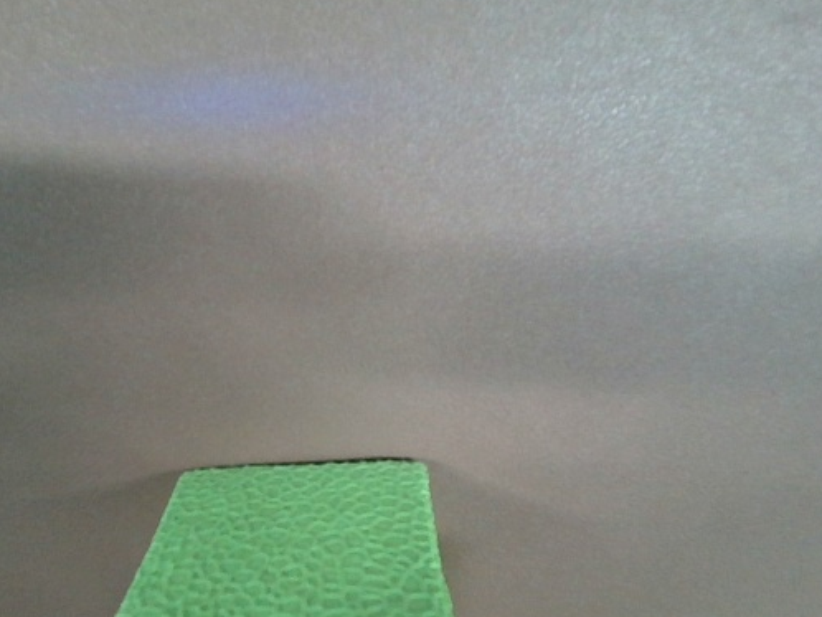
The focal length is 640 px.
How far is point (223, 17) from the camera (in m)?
0.126
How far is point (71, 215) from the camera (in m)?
0.139
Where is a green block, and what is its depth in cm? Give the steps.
Location: (291, 578)
Endpoints: (128, 592), (443, 579)
Span in the image = sqrt((443 - 128)^2 + (592 - 579)^2) = 315 px
Actual span: about 5.6 cm
Depth = focal length * actual span / span in the image = 640 * 5.6 / 315 = 11.4 cm
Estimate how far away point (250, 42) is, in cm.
12.8
